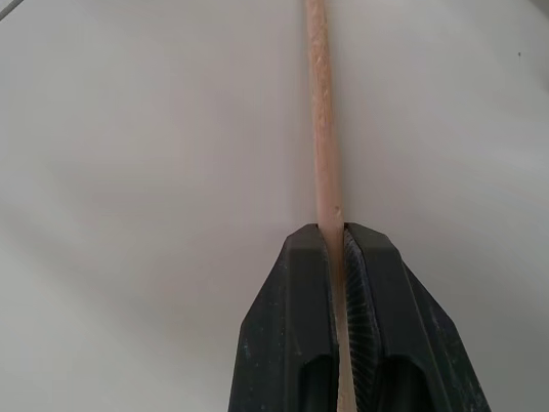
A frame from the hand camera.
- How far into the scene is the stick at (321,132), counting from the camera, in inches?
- Approximately 3.8 inches.
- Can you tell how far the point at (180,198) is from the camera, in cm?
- Approximately 10.1 centimetres.
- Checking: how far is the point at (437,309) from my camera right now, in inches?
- Approximately 2.6 inches.
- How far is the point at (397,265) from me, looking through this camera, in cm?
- Approximately 7.2 centimetres.
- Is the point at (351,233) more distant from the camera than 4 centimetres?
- Yes.
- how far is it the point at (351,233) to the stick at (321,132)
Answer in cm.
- Approximately 2.6 centimetres.
